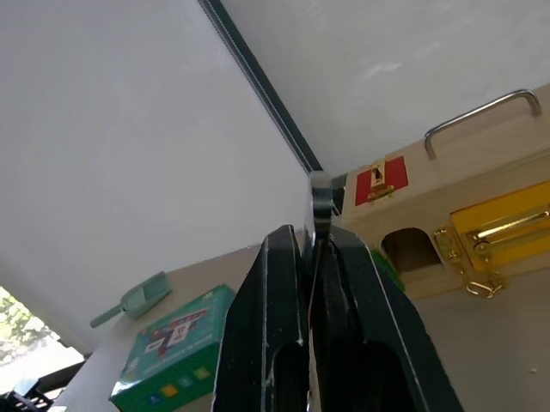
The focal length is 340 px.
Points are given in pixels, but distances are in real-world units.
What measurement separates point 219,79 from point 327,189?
768 mm

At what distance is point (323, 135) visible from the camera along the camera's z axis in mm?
764

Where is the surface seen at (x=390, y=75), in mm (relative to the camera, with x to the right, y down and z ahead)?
(229, -253, 646)

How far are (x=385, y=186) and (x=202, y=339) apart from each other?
0.29 meters

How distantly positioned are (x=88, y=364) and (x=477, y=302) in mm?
744

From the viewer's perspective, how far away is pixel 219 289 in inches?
20.21

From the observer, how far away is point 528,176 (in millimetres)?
286

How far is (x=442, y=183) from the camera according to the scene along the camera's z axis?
314 mm

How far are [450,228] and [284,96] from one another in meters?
0.54

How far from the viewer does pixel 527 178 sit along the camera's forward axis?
28.7 centimetres

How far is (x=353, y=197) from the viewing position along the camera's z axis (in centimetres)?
38.5

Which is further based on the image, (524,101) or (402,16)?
(402,16)

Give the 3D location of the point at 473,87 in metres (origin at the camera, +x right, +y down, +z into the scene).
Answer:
(0.356, -0.211, 0.590)

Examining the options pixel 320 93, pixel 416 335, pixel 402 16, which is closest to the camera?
pixel 416 335

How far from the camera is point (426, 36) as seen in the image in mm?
582

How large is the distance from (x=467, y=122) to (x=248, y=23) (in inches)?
20.16

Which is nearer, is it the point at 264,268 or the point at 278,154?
the point at 264,268

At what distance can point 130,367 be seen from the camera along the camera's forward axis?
18.86 inches

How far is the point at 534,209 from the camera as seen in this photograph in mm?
294

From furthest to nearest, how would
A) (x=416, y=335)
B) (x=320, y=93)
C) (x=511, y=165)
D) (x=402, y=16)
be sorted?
(x=320, y=93)
(x=402, y=16)
(x=511, y=165)
(x=416, y=335)

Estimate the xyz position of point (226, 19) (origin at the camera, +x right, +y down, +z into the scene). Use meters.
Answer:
(-0.094, -0.396, 0.708)

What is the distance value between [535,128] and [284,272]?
1.102 ft

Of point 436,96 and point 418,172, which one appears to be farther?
point 436,96
